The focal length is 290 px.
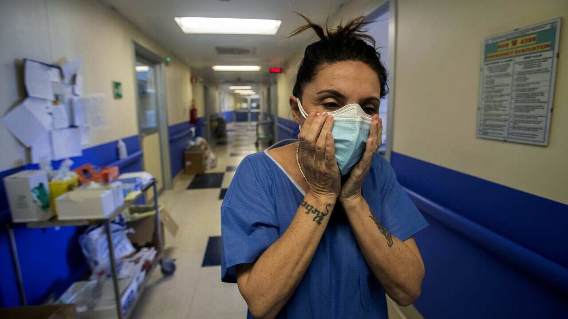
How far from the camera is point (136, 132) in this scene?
3617mm

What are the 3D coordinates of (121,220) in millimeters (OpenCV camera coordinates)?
(-1286, 484, 2320)

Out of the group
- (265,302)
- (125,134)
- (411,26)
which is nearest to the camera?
(265,302)

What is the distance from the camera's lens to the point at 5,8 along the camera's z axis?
5.28 ft

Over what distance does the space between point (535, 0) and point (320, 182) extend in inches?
40.5

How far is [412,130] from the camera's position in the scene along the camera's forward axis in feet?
5.99

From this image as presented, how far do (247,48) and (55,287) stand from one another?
412 cm

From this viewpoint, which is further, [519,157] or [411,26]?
[411,26]

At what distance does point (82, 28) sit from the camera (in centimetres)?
247

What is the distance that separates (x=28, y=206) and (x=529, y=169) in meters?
2.28

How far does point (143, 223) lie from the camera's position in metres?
2.52

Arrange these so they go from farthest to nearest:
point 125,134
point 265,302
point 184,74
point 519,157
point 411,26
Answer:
point 184,74, point 125,134, point 411,26, point 519,157, point 265,302

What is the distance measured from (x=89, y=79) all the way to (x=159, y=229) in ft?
4.68

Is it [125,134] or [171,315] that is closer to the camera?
[171,315]

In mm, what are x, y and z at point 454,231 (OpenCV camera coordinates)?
(861, 365, 1480)

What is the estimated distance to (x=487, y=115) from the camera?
123cm

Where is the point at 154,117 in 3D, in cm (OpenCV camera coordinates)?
(-208, -68, 471)

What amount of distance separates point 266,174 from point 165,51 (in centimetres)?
490

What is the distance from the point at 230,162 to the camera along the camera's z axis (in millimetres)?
6957

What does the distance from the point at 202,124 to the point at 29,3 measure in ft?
21.5

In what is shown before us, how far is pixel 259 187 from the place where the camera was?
2.53 feet

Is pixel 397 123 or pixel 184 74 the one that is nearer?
pixel 397 123

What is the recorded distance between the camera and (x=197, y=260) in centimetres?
267
